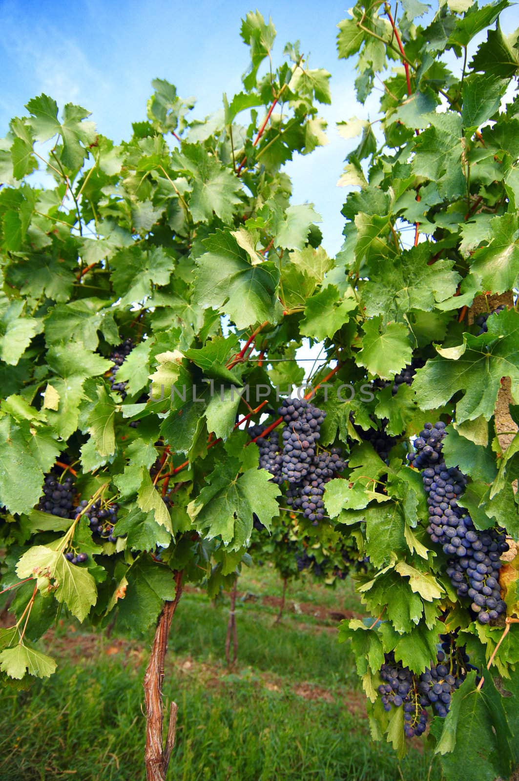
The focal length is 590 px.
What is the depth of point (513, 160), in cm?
67.1
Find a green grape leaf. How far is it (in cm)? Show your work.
Pixel: (236, 283)
Endpoints: (204, 240), (273, 321)
Span in the image = √((273 − 204)² + (321 − 240)²) = 106 px
True span ≈ 12.3 cm
Depth = focal length × true span / span in the image = 590 × 12.3 / 106 = 68.5 cm
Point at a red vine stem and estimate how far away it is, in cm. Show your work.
Pixel: (254, 412)
Endpoints: (162, 479), (342, 365)
Span in the image = √((342 − 162)² + (479 − 365)²) = 213 px
True span ≈ 27.6 cm
Depth = focal length × true span / span in the image = 590 × 27.6 / 213 = 76.5 cm
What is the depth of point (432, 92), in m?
0.77
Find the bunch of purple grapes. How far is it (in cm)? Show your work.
Pixel: (460, 529)
Endpoints: (421, 431), (495, 619)
Span in the image = √((495 − 421)² + (619 − 431)²) = 202 px
True span ≈ 21.6 cm
Depth = focal length × true span / span in the image = 590 × 21.6 / 202 = 63.1 cm
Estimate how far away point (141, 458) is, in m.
0.74
